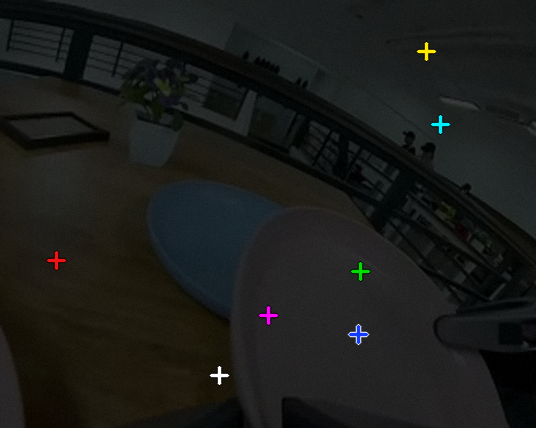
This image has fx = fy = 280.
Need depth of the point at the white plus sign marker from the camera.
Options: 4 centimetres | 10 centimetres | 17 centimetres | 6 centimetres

17 centimetres

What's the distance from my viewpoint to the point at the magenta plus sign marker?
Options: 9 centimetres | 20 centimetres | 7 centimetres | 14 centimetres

14 centimetres

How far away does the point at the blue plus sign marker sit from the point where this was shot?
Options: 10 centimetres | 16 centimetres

16 centimetres

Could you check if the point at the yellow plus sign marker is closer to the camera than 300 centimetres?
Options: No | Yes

No

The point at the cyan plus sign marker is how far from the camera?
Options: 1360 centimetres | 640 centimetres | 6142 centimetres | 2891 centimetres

640 centimetres

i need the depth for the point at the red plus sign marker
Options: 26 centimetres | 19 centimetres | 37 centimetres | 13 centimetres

19 centimetres

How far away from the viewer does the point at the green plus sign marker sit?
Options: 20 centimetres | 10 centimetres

20 centimetres

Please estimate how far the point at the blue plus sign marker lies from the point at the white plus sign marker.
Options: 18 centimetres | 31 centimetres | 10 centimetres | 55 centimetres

10 centimetres

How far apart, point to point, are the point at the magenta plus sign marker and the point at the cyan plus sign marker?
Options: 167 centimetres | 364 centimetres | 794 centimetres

794 centimetres

